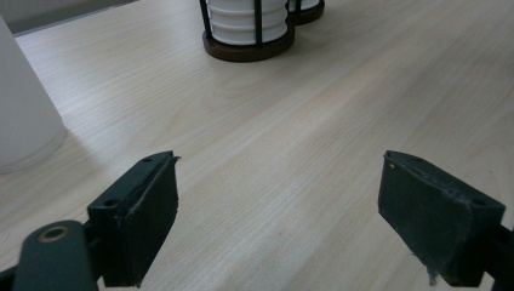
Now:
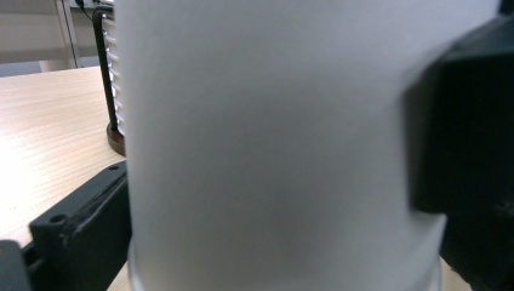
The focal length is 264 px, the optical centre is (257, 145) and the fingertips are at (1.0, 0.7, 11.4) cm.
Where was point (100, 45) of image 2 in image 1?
out of view
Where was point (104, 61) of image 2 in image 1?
out of view
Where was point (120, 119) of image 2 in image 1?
[214, 25]
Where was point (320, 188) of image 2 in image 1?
out of view
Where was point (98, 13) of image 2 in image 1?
out of view
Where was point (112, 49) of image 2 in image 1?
out of view
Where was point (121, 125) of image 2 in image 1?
[216, 31]
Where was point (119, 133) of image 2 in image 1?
[215, 40]
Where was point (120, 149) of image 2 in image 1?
[219, 53]
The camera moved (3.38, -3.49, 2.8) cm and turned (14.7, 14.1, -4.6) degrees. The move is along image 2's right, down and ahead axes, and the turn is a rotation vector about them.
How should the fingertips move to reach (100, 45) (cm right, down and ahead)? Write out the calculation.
In image 1: out of view, so can't triangulate
Depth by eye ≈ 22.4 cm
Right of the camera ≈ -13.5 cm
Down from the camera ≈ -8.6 cm
Offset = (right, down, depth) − fingertips = (-13.5, -8.6, 22.4) − (1.0, 0.7, 11.4) = (-14.5, -9.3, 11.0) cm
Between the fingers? no
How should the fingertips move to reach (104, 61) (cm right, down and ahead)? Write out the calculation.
In image 1: out of view, so can't triangulate
Depth by eye ≈ 23.1 cm
Right of the camera ≈ -13.5 cm
Down from the camera ≈ -7.5 cm
Offset = (right, down, depth) − fingertips = (-13.5, -7.5, 23.1) − (1.0, 0.7, 11.4) = (-14.5, -8.2, 11.7) cm
Between the fingers? no
